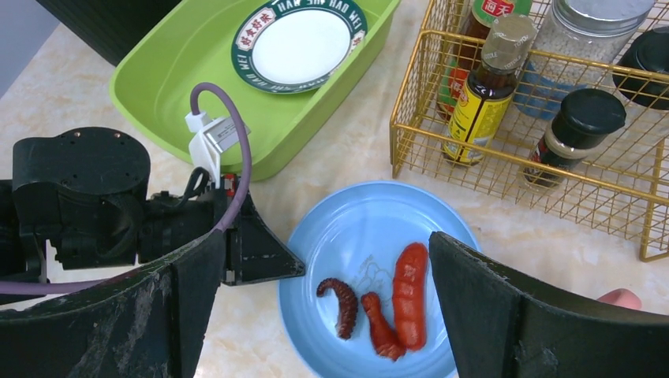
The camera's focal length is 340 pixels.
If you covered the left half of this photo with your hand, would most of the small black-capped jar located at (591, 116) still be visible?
yes
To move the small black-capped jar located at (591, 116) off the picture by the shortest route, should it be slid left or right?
right
